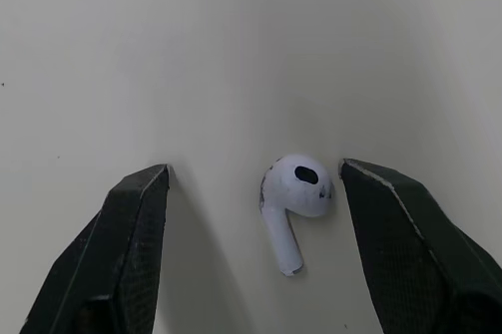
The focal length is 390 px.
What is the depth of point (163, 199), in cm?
9.5
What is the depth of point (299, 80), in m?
0.10
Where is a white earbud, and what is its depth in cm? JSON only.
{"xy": [293, 197], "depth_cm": 9.7}
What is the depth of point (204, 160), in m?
0.10
